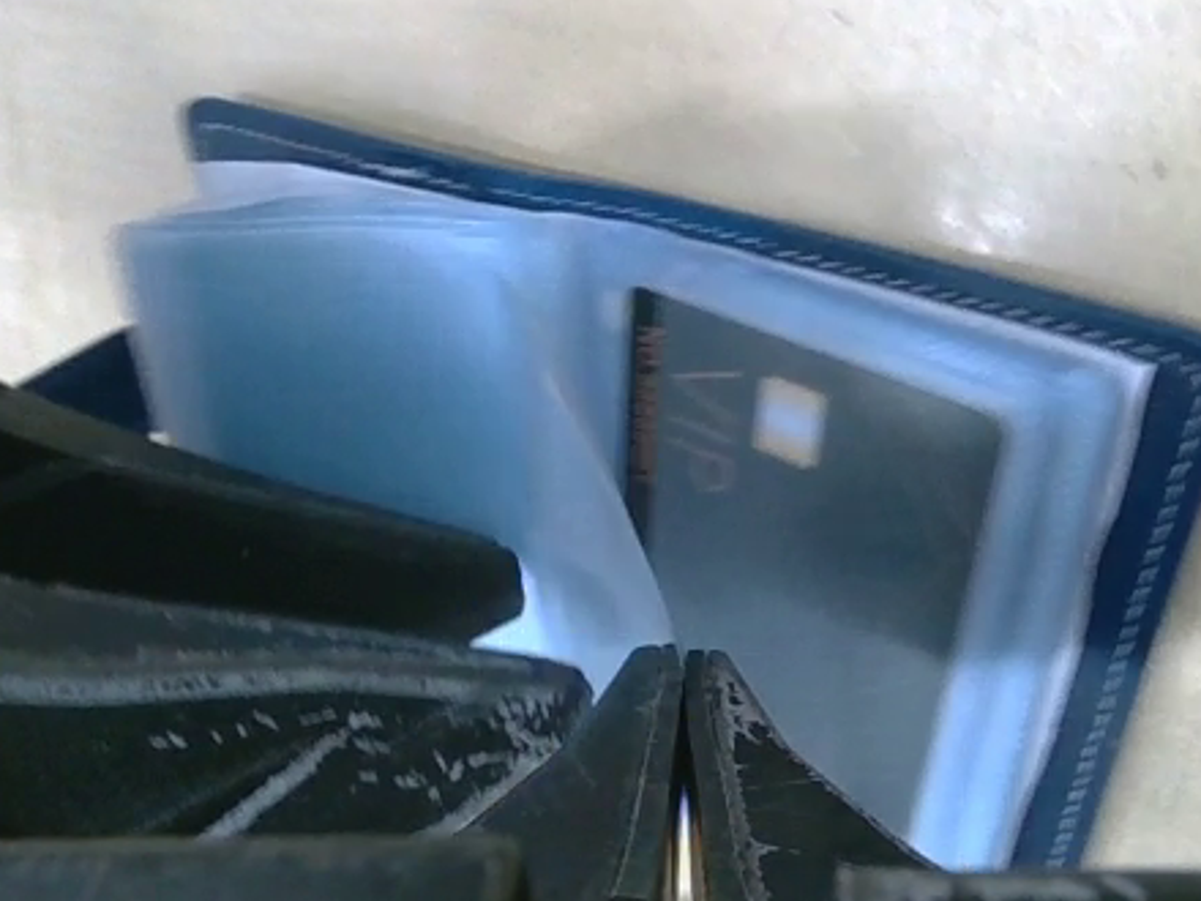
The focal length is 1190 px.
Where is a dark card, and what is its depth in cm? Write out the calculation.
Pixel: (803, 470)
Edges: (637, 522), (960, 613)
Span in pixels = √((960 - 637)² + (613 - 522)²) = 336 px
Real span ≈ 4.9 cm
Distance from the camera = focal length · real span / span in pixels = 1190 · 4.9 / 336 = 17.4 cm
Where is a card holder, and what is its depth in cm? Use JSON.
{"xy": [386, 293], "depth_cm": 17.5}
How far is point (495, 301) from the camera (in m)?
0.168
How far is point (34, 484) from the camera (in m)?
0.145
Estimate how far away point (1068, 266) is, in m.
0.135
